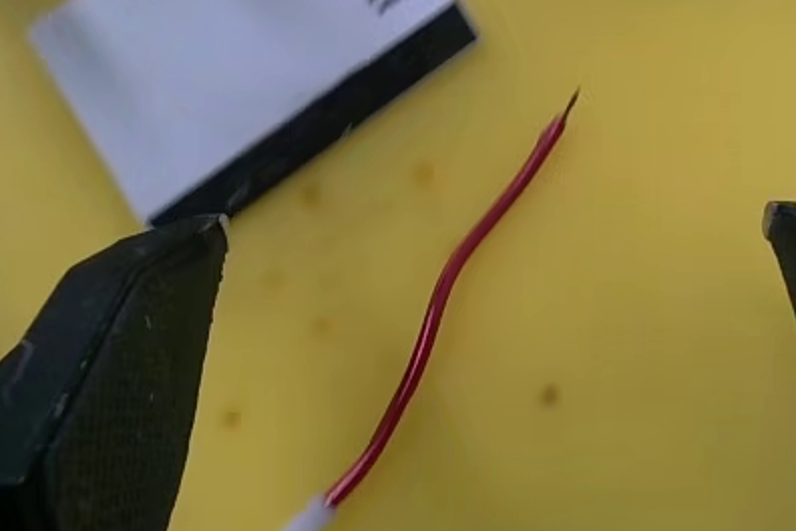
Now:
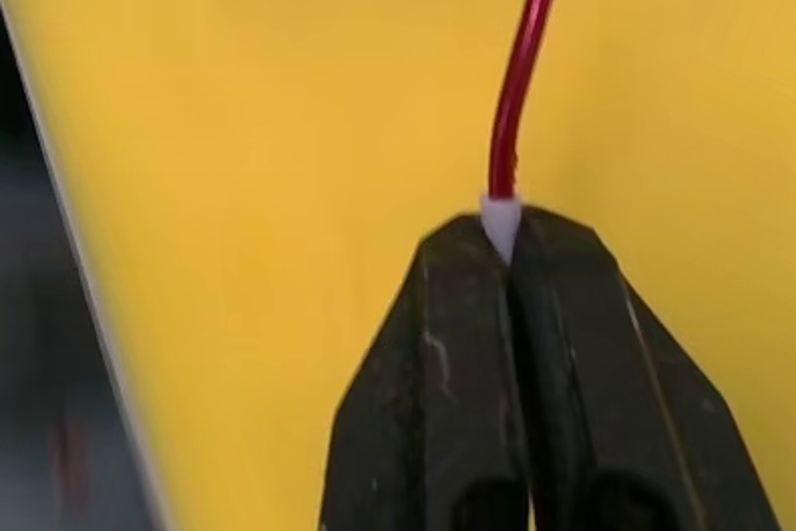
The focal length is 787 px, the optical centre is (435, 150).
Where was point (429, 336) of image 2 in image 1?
on the gripper
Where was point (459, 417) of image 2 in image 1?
on the gripper
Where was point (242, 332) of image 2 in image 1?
out of view
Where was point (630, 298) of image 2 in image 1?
on the gripper
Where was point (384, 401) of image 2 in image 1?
on the gripper
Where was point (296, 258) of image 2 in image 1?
out of view
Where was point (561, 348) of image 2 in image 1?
on the gripper
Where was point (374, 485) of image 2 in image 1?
on the gripper
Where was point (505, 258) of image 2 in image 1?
on the gripper
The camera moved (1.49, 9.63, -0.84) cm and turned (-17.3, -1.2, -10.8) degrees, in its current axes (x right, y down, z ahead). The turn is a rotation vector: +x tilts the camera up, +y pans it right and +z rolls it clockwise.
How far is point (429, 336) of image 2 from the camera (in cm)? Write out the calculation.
Same point in image 1: it moves with the camera, so can't triangulate
Depth ≈ 7.0 cm
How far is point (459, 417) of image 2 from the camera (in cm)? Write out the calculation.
Same point in image 1: it moves with the camera, so can't triangulate
Depth ≈ 6.3 cm
